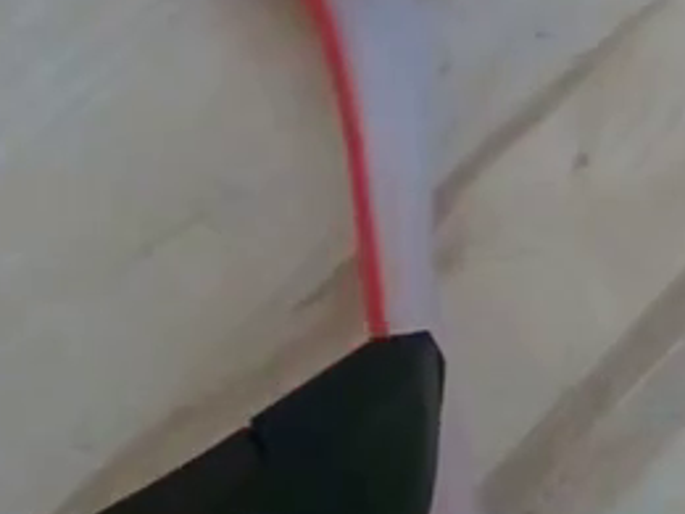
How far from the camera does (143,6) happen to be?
158 mm

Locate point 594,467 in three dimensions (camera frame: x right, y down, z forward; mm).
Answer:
(50, 43, 168)

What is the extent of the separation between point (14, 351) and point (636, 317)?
4.44 inches

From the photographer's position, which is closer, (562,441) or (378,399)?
(378,399)

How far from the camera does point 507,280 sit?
166 mm

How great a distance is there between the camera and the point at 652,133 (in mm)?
172

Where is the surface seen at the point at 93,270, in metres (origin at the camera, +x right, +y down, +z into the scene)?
(-0.040, 0.002, 0.155)

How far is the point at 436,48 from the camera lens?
0.165 meters

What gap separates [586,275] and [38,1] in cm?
11.1

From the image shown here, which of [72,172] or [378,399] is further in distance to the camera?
[72,172]

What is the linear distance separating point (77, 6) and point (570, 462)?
0.123 meters

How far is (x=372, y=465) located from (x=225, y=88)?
0.315 feet

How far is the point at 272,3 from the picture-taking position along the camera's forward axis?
161 millimetres

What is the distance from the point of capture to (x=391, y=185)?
0.531ft

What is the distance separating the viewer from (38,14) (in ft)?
0.508

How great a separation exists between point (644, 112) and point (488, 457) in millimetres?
78

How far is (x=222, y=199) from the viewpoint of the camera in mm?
159

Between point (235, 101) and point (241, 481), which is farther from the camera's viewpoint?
point (235, 101)

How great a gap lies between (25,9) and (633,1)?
116mm

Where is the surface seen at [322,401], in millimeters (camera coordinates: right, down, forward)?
(-1, 13, 84)

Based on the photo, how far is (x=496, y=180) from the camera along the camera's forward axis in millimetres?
167
